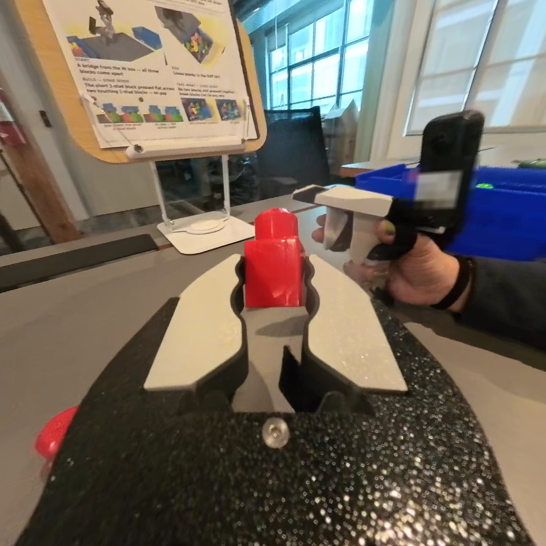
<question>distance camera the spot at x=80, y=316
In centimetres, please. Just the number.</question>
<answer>27</answer>
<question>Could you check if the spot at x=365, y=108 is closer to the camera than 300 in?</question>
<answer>Yes.</answer>
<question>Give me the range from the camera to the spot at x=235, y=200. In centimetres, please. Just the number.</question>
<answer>321</answer>
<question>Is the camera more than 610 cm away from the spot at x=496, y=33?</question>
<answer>No.</answer>
